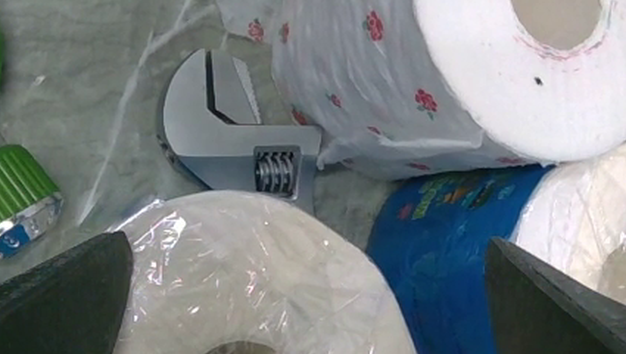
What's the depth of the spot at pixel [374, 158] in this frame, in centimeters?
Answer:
25.2
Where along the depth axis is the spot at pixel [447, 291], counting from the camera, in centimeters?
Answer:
23.2
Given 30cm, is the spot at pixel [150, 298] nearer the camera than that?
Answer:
Yes
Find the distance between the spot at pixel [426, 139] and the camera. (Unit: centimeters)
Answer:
19.2
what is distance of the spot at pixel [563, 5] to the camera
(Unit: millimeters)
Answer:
201
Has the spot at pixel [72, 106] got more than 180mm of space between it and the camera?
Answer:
Yes
